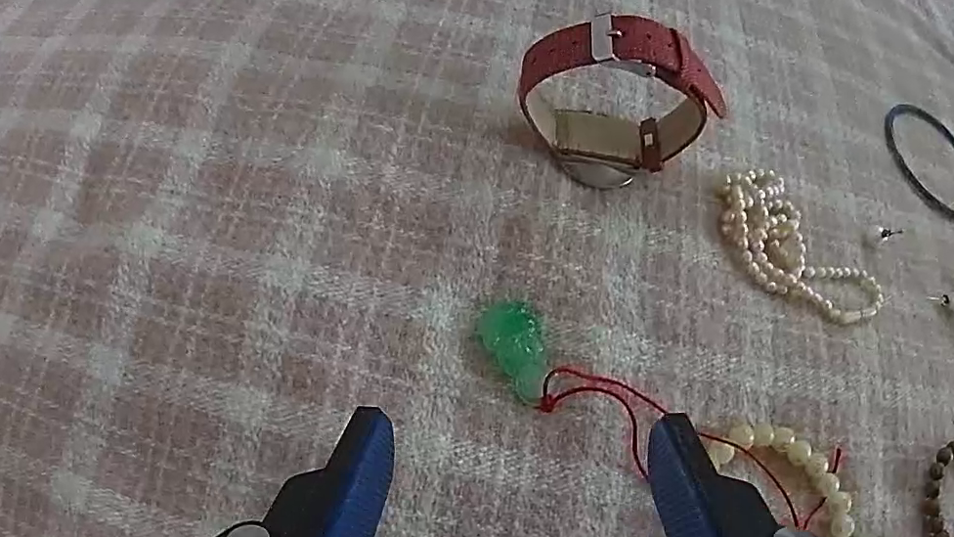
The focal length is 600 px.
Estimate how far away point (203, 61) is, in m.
0.19
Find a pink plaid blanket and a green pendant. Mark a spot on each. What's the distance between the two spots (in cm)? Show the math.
Pink plaid blanket: pixel (123, 144), depth ≈ 17.2 cm
Green pendant: pixel (511, 341), depth ≈ 16.7 cm
Gap across the image ≈ 14.7 cm
Depth gap = 17.2 − 16.7 = 0.5 cm
Straight-line distance = √(gap across the image² + depth gap²) = √(14.7² + 0.5²) = 14.7 cm
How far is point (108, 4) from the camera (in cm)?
19.8
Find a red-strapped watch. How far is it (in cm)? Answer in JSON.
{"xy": [617, 105], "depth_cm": 21.6}
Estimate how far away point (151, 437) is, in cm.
13.8
